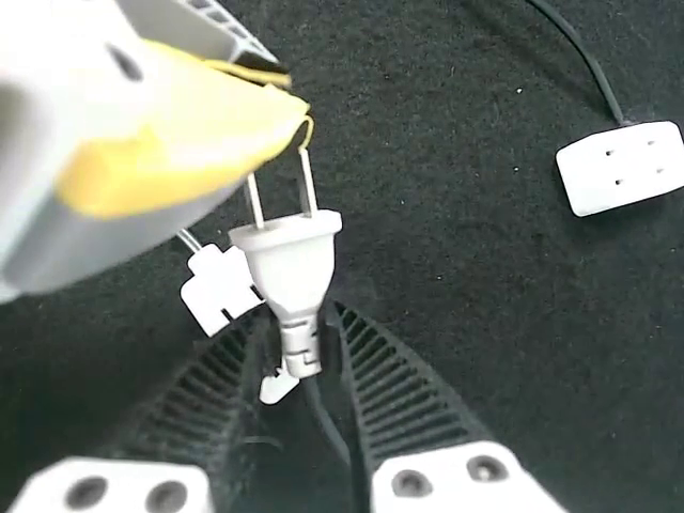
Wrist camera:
Do you think the point at [538, 222] or the point at [73, 399] is closer to the camera?
point at [73, 399]
What is the distance between the camera and the point at [641, 98]? Give it in cm. Number only.
22.0
Let me check the distance from the point at [222, 262] to the point at [538, 222]. Give it in cm. Number only.
12.8
How far does the camera sit from the point at [483, 122]? Give it in cm. Number only.
20.6
